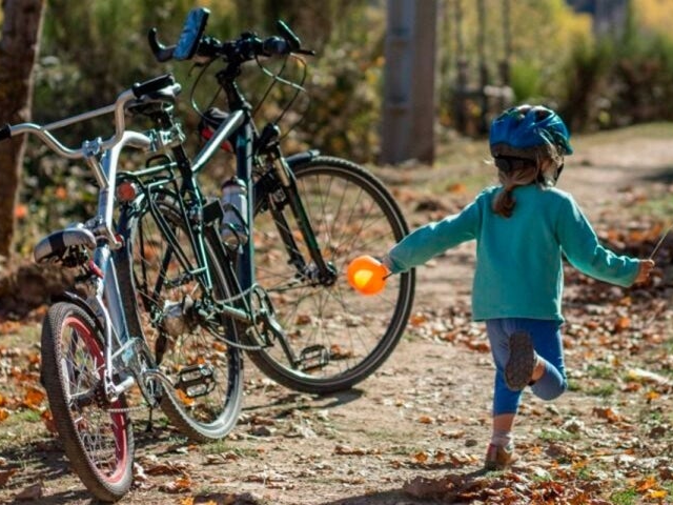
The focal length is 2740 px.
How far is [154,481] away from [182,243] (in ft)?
4.47

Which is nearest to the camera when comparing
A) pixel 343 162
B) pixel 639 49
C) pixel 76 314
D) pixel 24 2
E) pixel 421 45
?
pixel 76 314

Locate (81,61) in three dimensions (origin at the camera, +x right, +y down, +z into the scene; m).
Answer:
(-2.14, -1.60, 22.98)

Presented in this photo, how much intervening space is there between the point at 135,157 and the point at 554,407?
10.4 meters

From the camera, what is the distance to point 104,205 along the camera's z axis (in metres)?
8.89

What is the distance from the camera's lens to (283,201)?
37.8ft

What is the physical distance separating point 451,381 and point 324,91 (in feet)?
48.5

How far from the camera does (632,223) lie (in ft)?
65.7

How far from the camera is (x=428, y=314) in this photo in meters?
15.1

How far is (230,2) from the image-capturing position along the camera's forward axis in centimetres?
2681

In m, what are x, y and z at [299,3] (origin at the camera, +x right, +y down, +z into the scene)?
(-0.36, -2.39, 26.26)

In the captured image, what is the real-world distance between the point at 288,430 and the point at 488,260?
1.75m

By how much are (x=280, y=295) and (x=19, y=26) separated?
2181 mm

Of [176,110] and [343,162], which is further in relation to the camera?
[176,110]

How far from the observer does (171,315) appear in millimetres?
9852

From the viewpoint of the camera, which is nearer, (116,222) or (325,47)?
(116,222)

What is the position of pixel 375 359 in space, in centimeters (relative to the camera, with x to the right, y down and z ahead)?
(17, 47, 1201)

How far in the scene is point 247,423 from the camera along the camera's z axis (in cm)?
1086

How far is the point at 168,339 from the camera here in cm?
989

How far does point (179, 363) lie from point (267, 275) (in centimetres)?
259

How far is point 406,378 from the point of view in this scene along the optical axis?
40.7ft

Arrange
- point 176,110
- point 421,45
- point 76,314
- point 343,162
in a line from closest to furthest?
point 76,314, point 343,162, point 176,110, point 421,45

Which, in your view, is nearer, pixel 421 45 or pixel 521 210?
pixel 521 210
